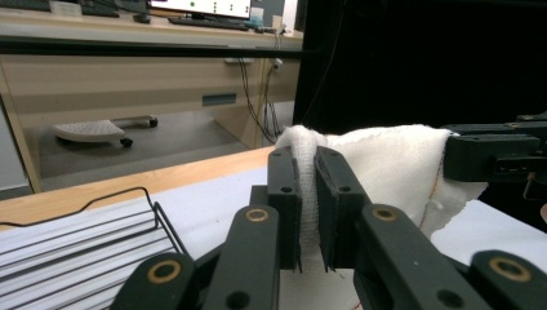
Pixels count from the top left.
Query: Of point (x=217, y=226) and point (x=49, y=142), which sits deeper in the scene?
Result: point (x=49, y=142)
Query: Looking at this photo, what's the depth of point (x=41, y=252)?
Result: approx. 30.6 cm
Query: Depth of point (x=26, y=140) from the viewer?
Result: approx. 115.7 cm
